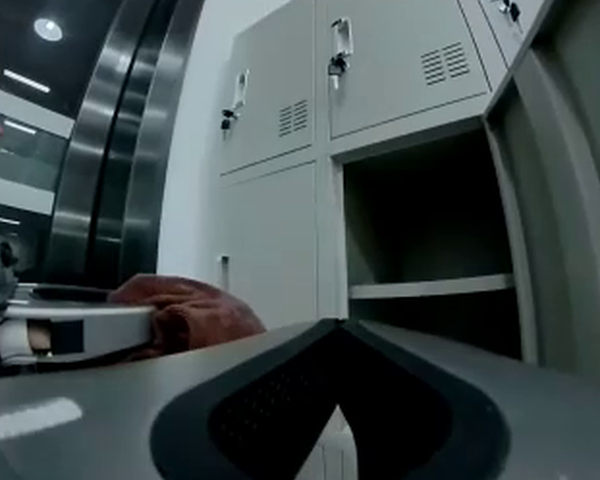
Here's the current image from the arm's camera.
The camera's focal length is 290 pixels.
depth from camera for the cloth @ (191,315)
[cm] Roughly 16.7 cm
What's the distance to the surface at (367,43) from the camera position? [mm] Roughly 429 mm
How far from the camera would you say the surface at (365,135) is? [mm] Roughly 418 mm
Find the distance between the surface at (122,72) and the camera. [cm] Roughly 68.7 cm
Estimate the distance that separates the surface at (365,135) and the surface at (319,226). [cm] Roughly 15.9 cm
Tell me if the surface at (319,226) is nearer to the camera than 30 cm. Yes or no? No
